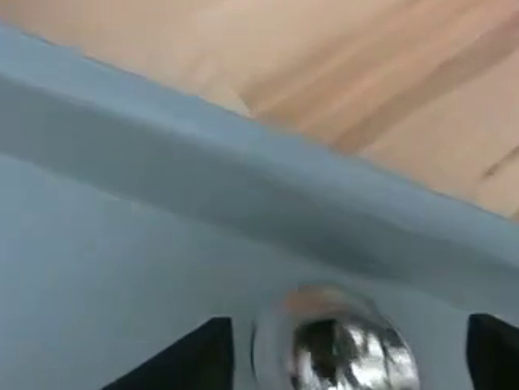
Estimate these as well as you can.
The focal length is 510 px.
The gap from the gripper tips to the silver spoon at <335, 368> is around 0.8 cm.
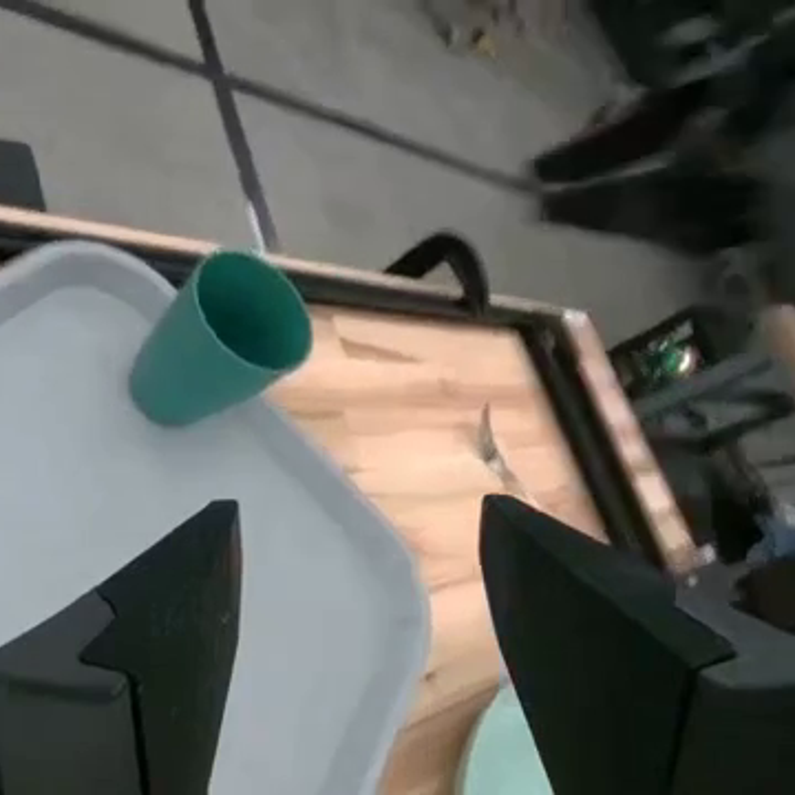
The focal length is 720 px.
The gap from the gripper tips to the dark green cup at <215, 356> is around 27.3 cm.
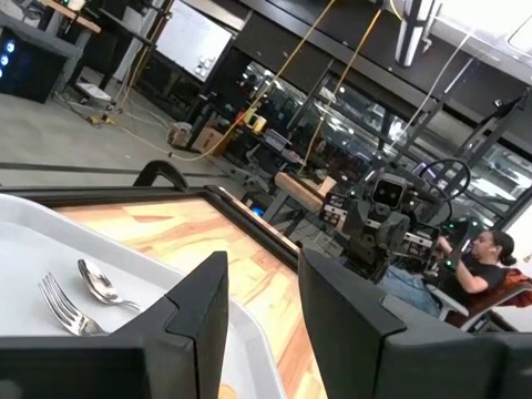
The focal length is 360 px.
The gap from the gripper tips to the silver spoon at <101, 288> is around 29.5 cm.
